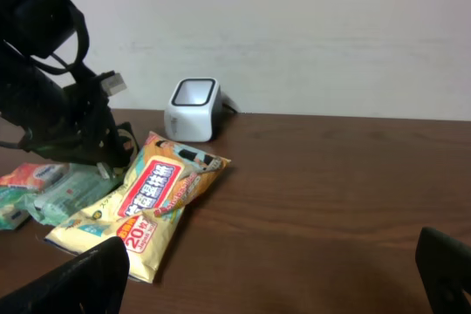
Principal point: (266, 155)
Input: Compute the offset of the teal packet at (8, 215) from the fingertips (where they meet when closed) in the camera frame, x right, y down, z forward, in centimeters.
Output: (-30.4, 3.5, 23.6)
